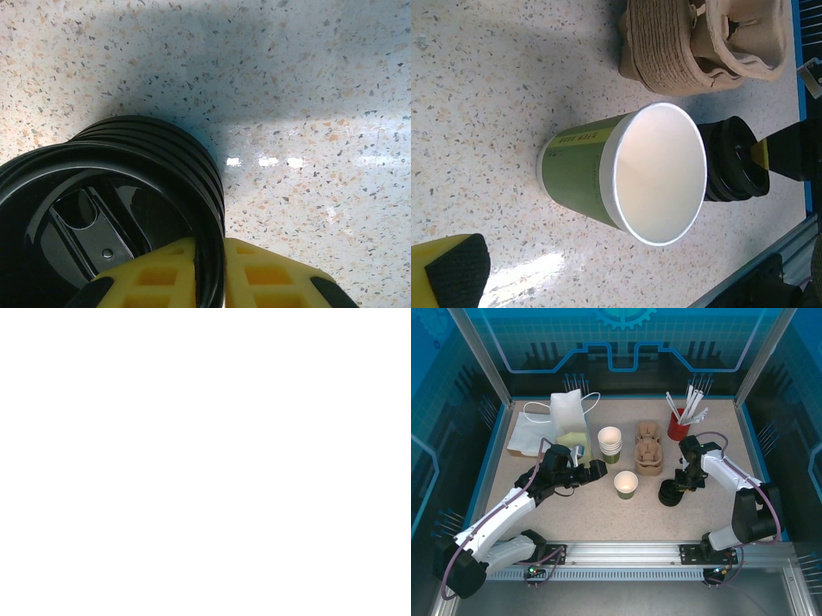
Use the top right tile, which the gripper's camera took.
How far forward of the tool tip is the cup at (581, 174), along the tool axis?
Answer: Roughly 103 millimeters.
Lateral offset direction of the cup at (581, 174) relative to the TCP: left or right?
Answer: The answer is left.
